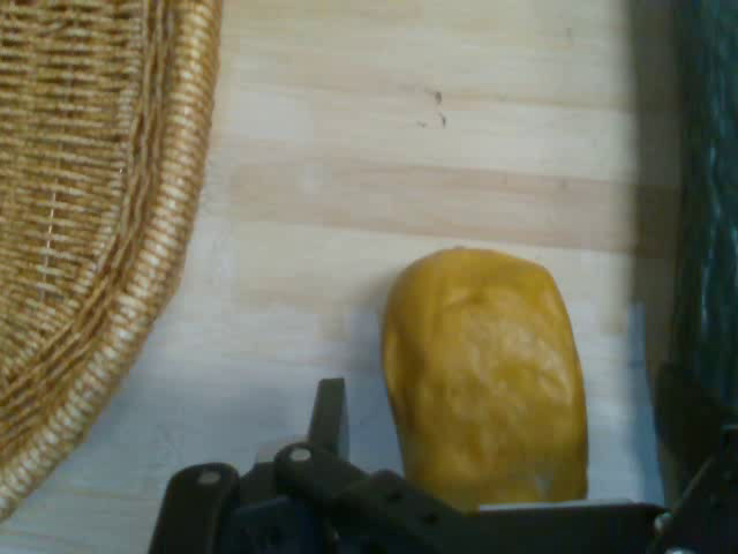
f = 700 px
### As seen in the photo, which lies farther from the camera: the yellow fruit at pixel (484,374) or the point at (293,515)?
yellow fruit at pixel (484,374)

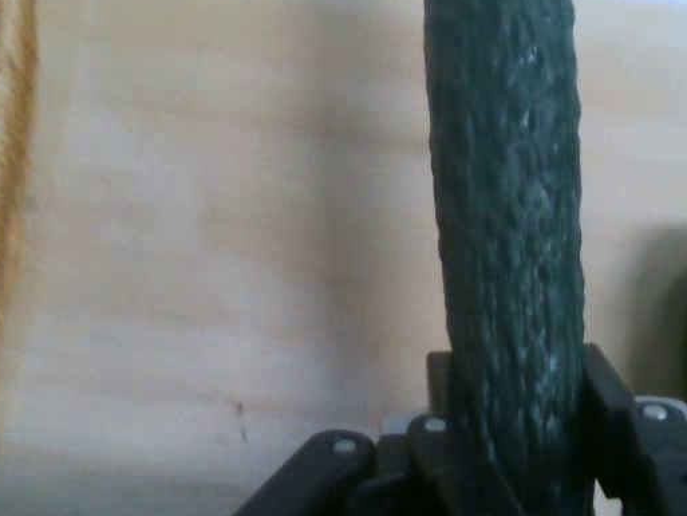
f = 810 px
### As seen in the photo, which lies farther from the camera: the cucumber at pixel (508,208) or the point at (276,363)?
point at (276,363)

